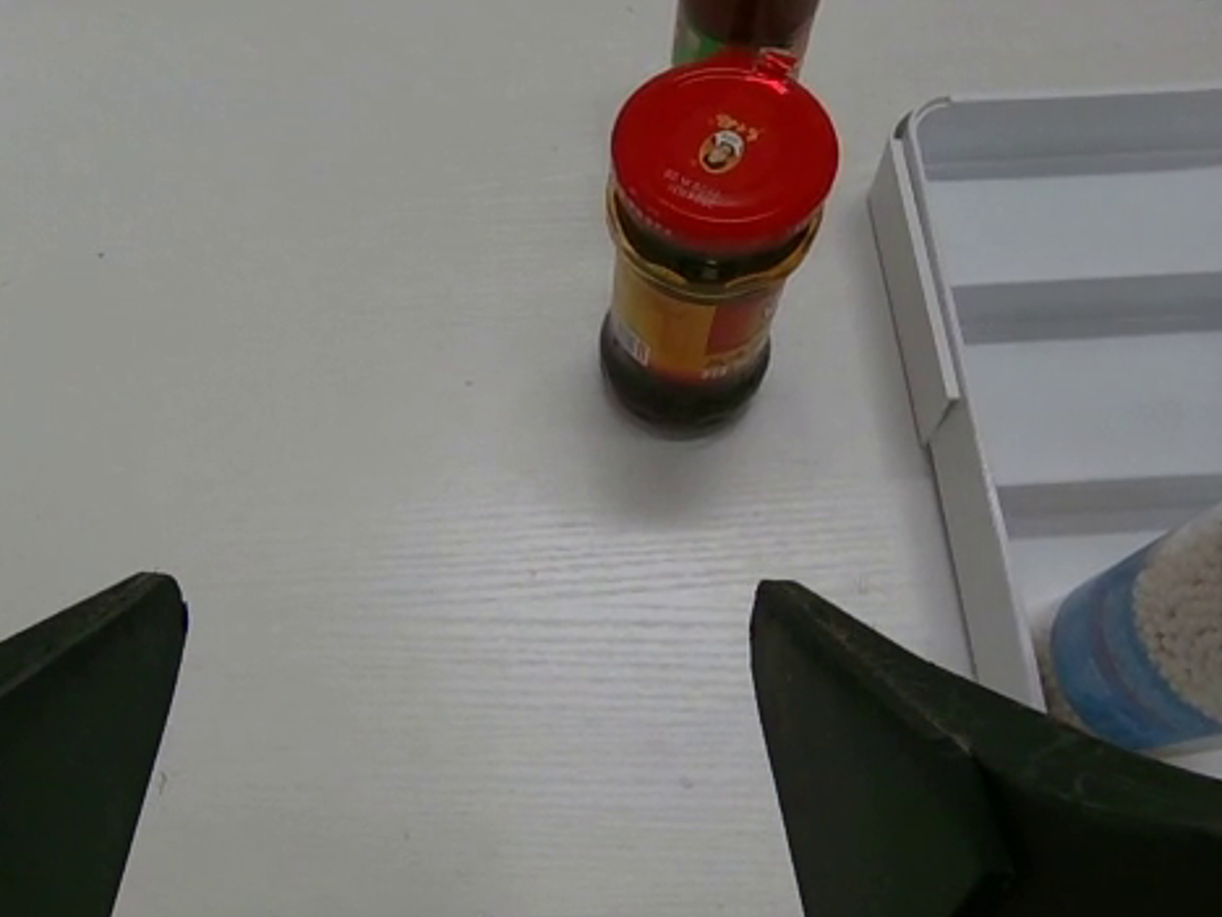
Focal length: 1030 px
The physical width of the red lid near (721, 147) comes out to 6.4 cm.
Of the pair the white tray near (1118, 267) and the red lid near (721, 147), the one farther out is the white tray.
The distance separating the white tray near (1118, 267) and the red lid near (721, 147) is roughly 22.5 cm.
